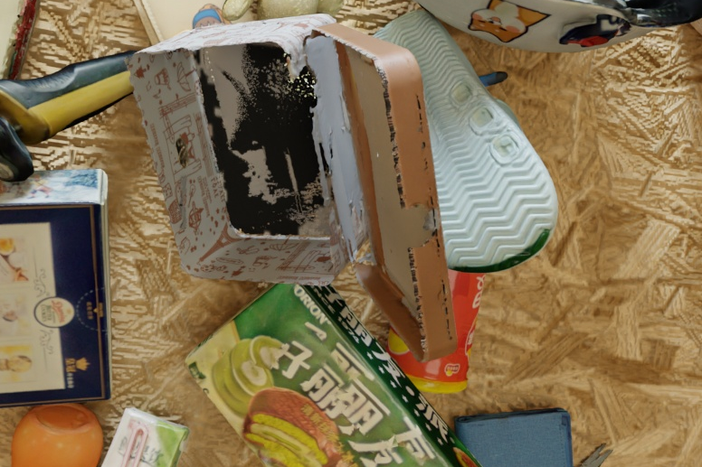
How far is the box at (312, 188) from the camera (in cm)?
53.7
